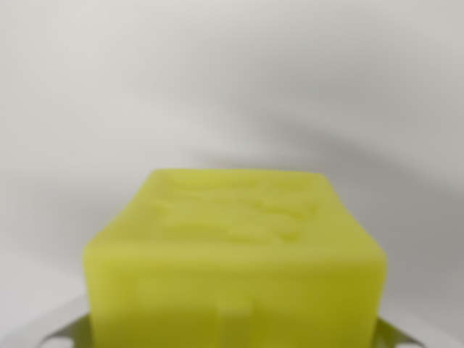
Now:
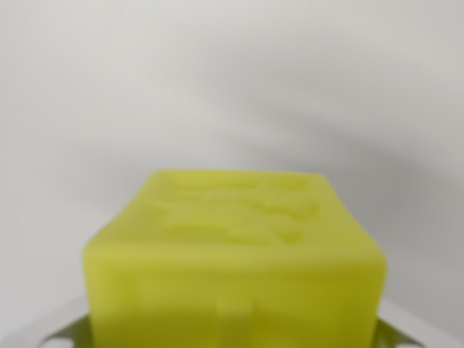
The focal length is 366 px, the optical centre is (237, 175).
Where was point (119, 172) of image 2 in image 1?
[70, 216]
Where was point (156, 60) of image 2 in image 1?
[118, 57]
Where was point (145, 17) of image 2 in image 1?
out of view
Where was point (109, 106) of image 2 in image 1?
[52, 125]
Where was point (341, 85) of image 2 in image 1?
[390, 94]
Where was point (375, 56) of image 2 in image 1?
[442, 51]
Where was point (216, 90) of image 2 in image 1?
[207, 102]
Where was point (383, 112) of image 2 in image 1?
[450, 132]
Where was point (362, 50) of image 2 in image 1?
[424, 42]
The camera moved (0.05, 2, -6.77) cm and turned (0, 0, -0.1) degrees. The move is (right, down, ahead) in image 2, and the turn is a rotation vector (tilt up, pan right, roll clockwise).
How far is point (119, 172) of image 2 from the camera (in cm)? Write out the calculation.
Same point in image 1: (70, 216)
Lens distortion: small
Corrected for the turn = (70, 216) rotated by (0, 0, 0.1) degrees = (70, 216)
Disparity in x = 70 - 119 = -49 px
Pixels from centre = 70 - 237 = -167 px
Depth = (focal length · move right - pixels from centre · move ahead) / disparity = (366 · 0.05 - (-167) · (-6.77)) / (-49) = (18.3 - 1130.59) / (-49) = -1112.29 / (-49) = 22.7 cm
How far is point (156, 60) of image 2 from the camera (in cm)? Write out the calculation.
Same point in image 1: (118, 57)
Lens distortion: small
Corrected for the turn = (118, 57) rotated by (0, 0, 0.1) degrees = (118, 57)
Disparity in x = 118 - 156 = -38 px
Pixels from centre = 118 - 237 = -119 px
Depth = (focal length · move right - pixels from centre · move ahead) / disparity = (366 · 0.05 - (-119) · (-6.77)) / (-38) = (18.3 - 805.63) / (-38) = -787.33 / (-38) = 20.7 cm
